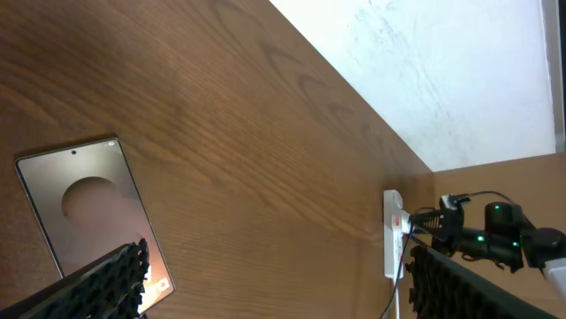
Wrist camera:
| TCP lateral offset to the phone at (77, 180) | 0.177 m to the left |
| the phone depth | 0.243 m |
